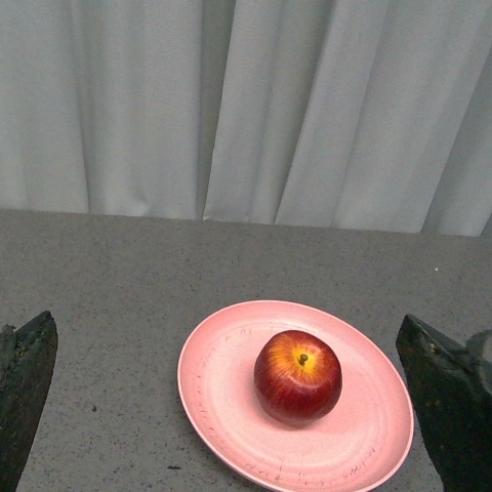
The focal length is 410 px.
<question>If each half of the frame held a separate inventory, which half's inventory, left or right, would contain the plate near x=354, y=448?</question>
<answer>Right</answer>
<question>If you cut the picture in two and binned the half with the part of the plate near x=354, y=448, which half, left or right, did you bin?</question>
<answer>Right</answer>
